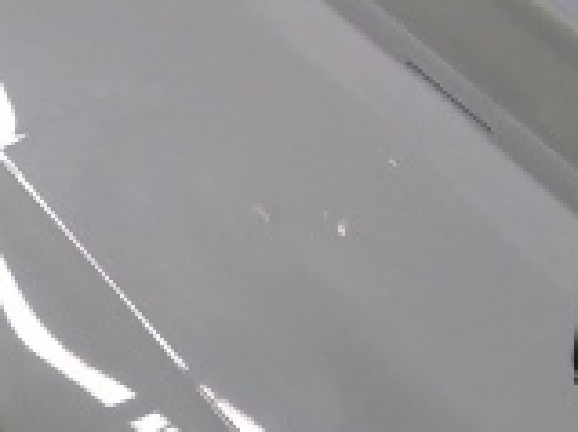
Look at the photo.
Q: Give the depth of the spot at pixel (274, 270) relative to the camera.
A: ~202mm
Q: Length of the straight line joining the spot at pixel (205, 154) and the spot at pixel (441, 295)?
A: ~73mm
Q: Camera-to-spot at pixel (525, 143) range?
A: ~262mm
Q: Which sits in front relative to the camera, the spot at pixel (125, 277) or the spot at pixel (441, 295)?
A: the spot at pixel (125, 277)
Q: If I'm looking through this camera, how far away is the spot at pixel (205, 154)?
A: ~217mm
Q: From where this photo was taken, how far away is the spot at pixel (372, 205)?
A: ~228mm
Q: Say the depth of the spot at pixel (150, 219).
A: ~198mm
